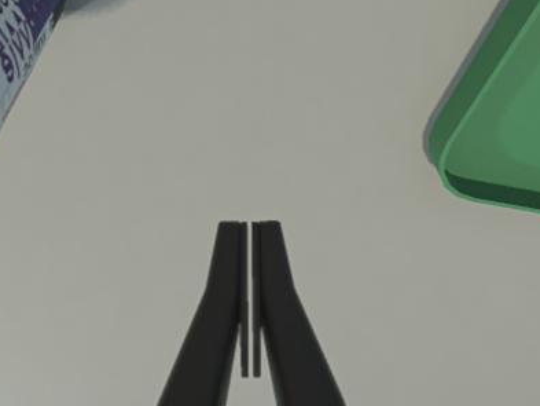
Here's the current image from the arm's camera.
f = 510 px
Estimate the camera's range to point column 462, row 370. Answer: 44.3 cm.
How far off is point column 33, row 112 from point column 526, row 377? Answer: 43.9 cm.
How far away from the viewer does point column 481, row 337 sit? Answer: 40.5 cm.
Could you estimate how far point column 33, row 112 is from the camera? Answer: 23.3 cm.
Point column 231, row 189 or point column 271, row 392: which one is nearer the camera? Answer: Point column 231, row 189.
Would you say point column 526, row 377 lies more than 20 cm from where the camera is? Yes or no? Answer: Yes.
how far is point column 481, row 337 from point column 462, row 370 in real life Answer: 5.2 cm.
